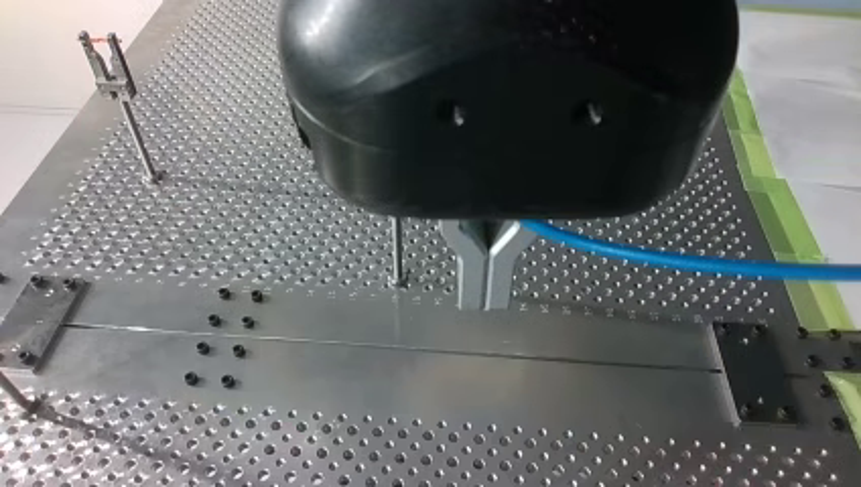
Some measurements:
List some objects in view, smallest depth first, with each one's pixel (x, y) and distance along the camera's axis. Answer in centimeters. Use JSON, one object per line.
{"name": "thin metal rod", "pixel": [7, 386], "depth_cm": 46.4}
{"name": "metal post with clamp", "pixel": [118, 84], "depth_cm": 58.0}
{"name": "thin metal rod", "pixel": [399, 279], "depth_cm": 58.7}
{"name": "thin metal rod", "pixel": [151, 173], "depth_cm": 67.2}

